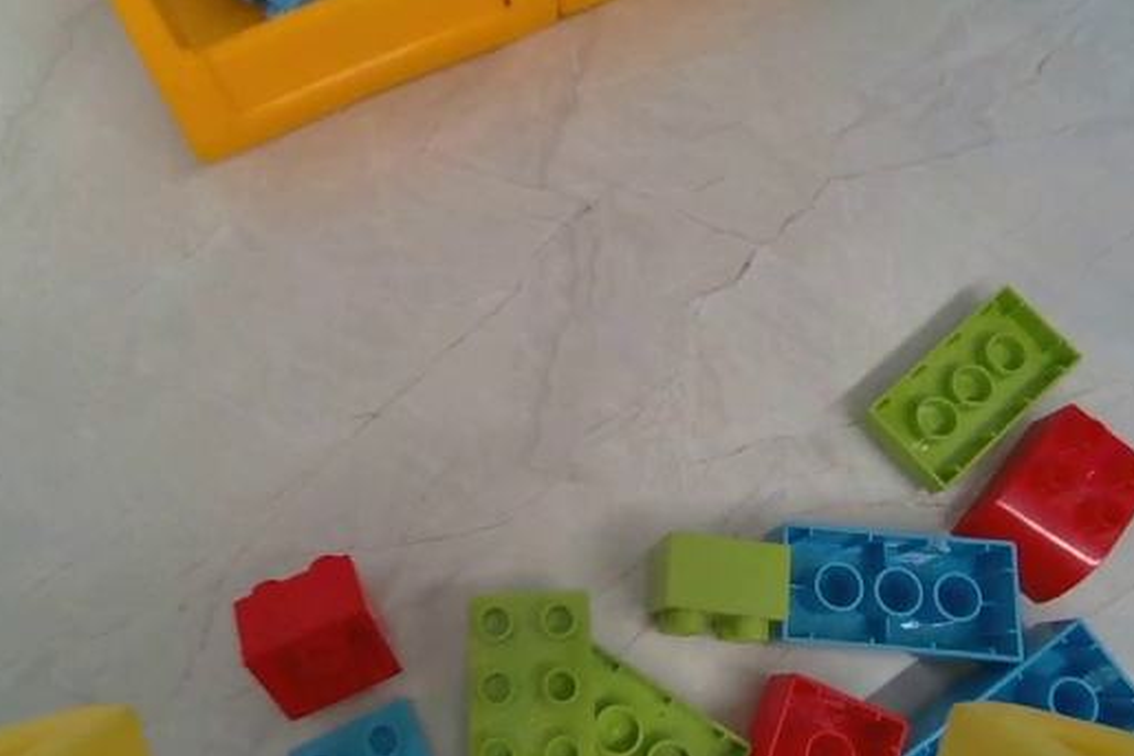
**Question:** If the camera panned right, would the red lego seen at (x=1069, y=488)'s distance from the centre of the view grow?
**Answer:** no

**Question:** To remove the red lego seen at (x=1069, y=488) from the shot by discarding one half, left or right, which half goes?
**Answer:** right

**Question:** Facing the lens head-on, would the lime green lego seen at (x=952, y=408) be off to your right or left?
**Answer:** left

